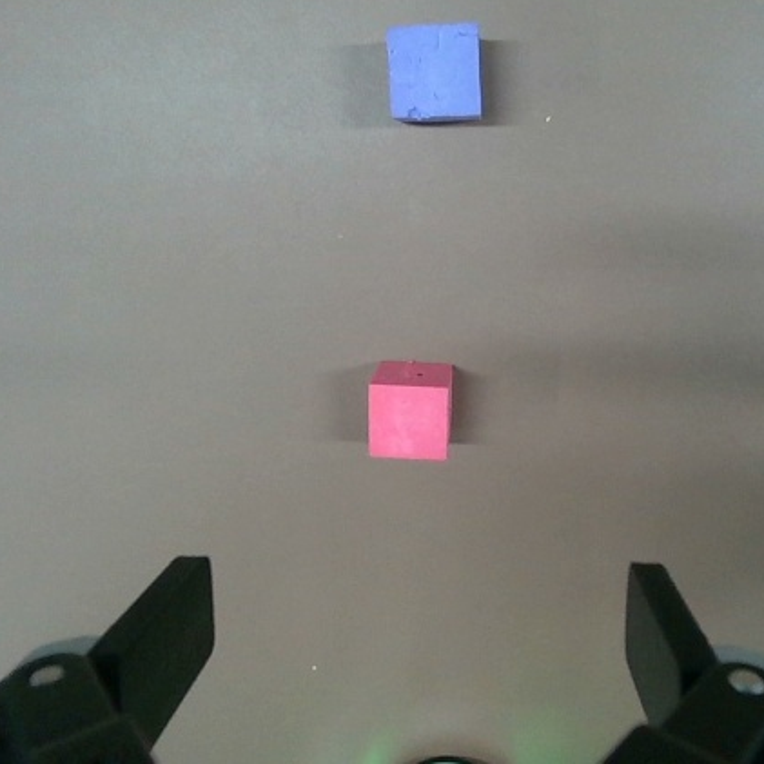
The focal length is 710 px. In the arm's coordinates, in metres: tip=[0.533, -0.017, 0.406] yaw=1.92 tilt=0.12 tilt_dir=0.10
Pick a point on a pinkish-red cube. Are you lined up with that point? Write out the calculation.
Pinkish-red cube: pixel (409, 391)
Where the gripper would land: (467, 308)
Offset right in the image ≈ -0.043 m
Offset up in the image ≈ -0.054 m
Image right, in the arm's axes = (cos(yaw), sin(yaw)) = (cos(1.92), sin(1.92)) = (-0.342, 0.940)
Image up, in the arm's axes = (-sin(yaw), cos(yaw)) = (-0.940, -0.342)
Move = offset right * image right + offset up * image up = -0.043 * (-0.342, 0.940) + (-0.054) * (-0.940, -0.342) = (0.065, -0.022) m
Goal = tip + move = (0.533, -0.017) + (0.065, -0.022) = (0.598, -0.039) m
Distance to move = sqrt(0.065^2 + (-0.022)^2) = 0.069 m
Lined up (within 0.02 m)? 0.069 >= 0.02, so no
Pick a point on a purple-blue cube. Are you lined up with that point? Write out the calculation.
Purple-blue cube: pixel (432, 57)
Where the gripper would land: (467, 308)
Offset right in the image ≈ -0.017 m
Offset up in the image ≈ 0.180 m
Image right, in the arm's axes = (cos(yaw), sin(yaw)) = (cos(1.92), sin(1.92)) = (-0.342, 0.940)
Image up, in the arm's axes = (-sin(yaw), cos(yaw)) = (-0.940, -0.342)
Move = offset right * image right + offset up * image up = -0.017 * (-0.342, 0.940) + 0.180 * (-0.940, -0.342) = (-0.163, -0.078) m
Goal = tip + move = (0.533, -0.017) + (-0.163, -0.078) = (0.370, -0.095) m
Distance to move = sqrt((-0.163)^2 + (-0.078)^2) = 0.181 m
Lined up (within 0.02 m)? 0.181 >= 0.02, so no
